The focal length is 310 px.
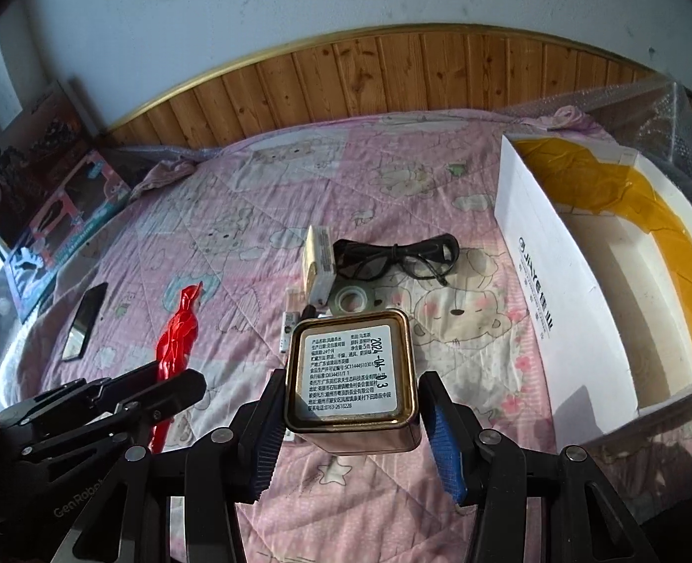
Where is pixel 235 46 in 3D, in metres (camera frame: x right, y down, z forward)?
(-0.252, -0.535, 0.508)

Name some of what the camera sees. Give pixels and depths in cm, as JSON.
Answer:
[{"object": "box", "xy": [555, 292], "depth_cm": 20.0}, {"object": "tin", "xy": [350, 374], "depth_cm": 10.1}]

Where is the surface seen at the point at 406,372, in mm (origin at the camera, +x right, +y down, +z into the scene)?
(20, 30, 97)

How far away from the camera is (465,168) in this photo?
1.467 feet

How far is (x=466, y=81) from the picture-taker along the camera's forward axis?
0.521 m

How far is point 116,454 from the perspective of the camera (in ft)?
0.229

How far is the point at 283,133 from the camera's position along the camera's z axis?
66.4 centimetres

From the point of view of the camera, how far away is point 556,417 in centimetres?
19.2

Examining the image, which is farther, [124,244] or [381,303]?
[124,244]

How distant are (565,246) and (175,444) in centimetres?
40.1

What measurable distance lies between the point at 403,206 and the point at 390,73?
14.54 inches

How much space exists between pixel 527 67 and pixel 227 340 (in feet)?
2.482

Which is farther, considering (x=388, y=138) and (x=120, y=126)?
(x=120, y=126)

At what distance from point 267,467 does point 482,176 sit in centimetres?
47.9

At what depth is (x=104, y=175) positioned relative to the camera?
611 mm

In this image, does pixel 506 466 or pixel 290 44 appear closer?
pixel 506 466

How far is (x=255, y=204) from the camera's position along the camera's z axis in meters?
0.506

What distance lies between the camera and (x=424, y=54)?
1.618ft
